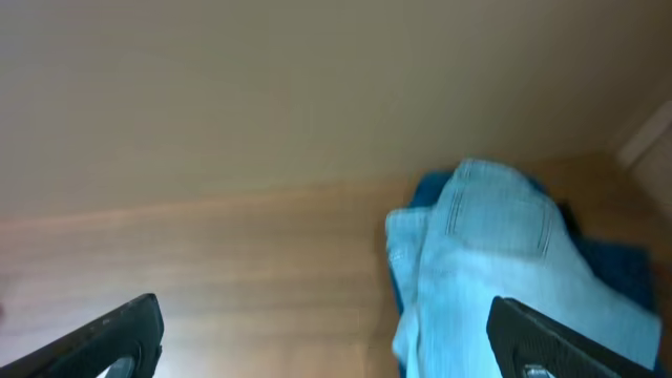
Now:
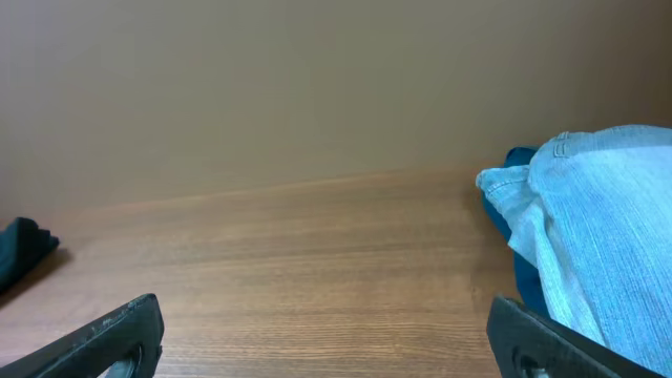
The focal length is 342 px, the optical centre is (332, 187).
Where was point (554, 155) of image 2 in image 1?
[446, 233]
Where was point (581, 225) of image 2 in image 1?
[439, 356]
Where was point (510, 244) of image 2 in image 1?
[394, 344]
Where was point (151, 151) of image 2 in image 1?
[51, 175]
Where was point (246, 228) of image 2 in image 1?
[177, 268]
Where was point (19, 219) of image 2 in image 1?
out of view
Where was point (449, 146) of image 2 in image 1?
[368, 166]
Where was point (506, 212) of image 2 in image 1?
[401, 286]
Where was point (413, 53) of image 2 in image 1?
[330, 95]
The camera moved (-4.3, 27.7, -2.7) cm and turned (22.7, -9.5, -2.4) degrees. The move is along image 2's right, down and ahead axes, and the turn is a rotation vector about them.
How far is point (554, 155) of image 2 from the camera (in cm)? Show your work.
Same point in image 1: (446, 233)
Lens distortion: small
Corrected for the turn = (446, 233) rotated by (-22.7, 9.5, 2.4) degrees = (533, 406)
Shift in y = 406 - 155 = 251 px
Pixels from centre = 406 - 187 = 219 px
Depth = (focal length * move down - pixels from centre * move ahead) / shift = (342 * 27.7 - 219 * (-2.7)) / 251 = (9473.4 - (-591.3)) / 251 = 10064.7 / 251 = 40.1 cm
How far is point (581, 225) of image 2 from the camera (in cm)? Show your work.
Same point in image 1: (439, 356)
Lens distortion: small
Corrected for the turn = (439, 356) rotated by (-22.7, 9.5, 2.4) degrees = (549, 620)
Shift in y = 620 - 225 = 395 px
Pixels from centre = 620 - 187 = 433 px
Depth = (focal length * move down - pixels from centre * move ahead) / shift = (342 * 27.7 - 433 * (-2.7)) / 395 = (9473.4 - (-1169.1)) / 395 = 10642.5 / 395 = 26.9 cm
